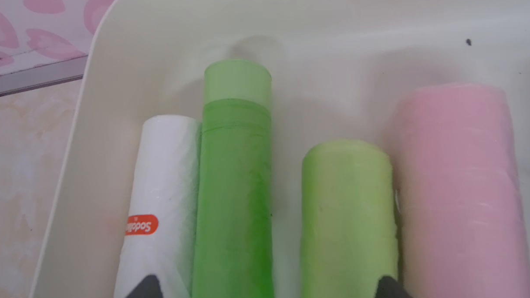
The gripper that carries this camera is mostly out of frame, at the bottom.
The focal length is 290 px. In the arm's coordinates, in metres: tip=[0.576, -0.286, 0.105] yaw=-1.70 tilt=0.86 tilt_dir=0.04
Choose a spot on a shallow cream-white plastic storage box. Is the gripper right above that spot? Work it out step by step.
Shallow cream-white plastic storage box: at (356, 1)
Where the gripper would land: (294, 271)
Error right in the image: about 0.048 m
Error up in the image: about 0.145 m
Image right, in the arm's axes = (cos(yaw), sin(yaw)) = (cos(-1.70), sin(-1.70)) = (-0.129, -0.992)
Image up, in the arm's axes = (-sin(yaw), cos(yaw)) = (0.992, -0.129)
Move = error right * image right + error up * image up = 0.048 * (-0.129, -0.992) + 0.145 * (0.992, -0.129) = (0.138, -0.066) m
Goal = tip + move = (0.576, -0.286) + (0.138, -0.066) = (0.714, -0.352) m
Distance to move = sqrt(0.138^2 + (-0.066)^2) = 0.153 m
Lined up (within 0.02 m)? 0.153 >= 0.02, so no
